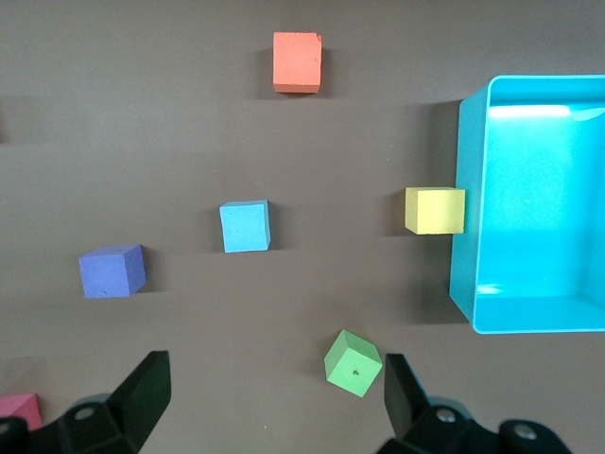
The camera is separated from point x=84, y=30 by 0.50 m.
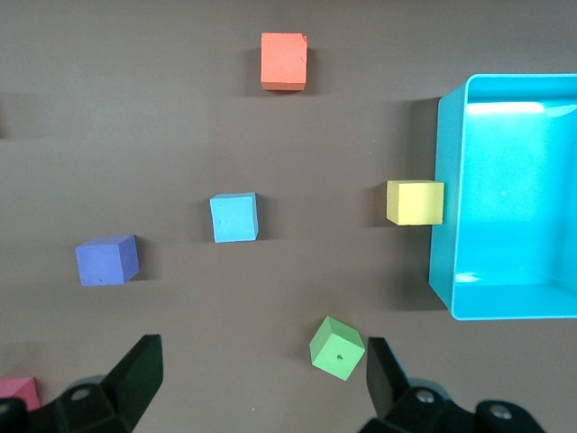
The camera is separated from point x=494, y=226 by 0.56 m.
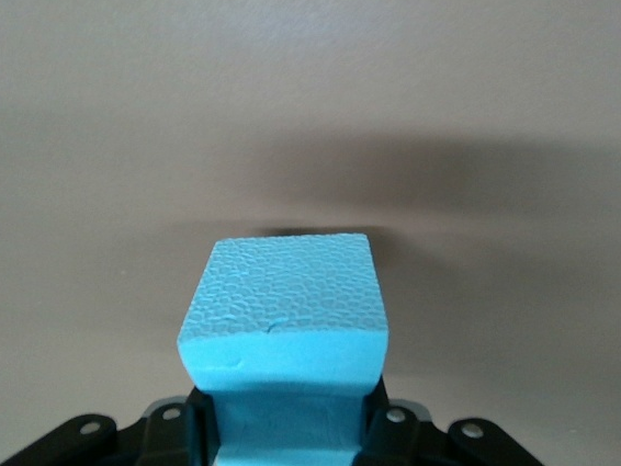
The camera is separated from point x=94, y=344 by 0.26 m.
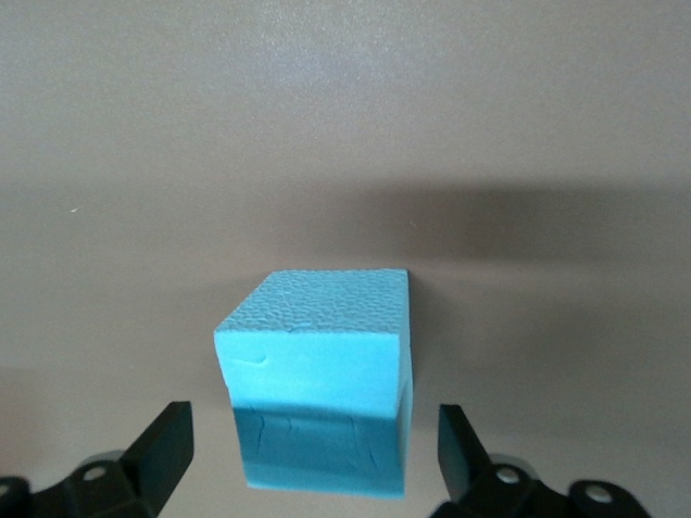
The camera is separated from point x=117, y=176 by 0.19 m.
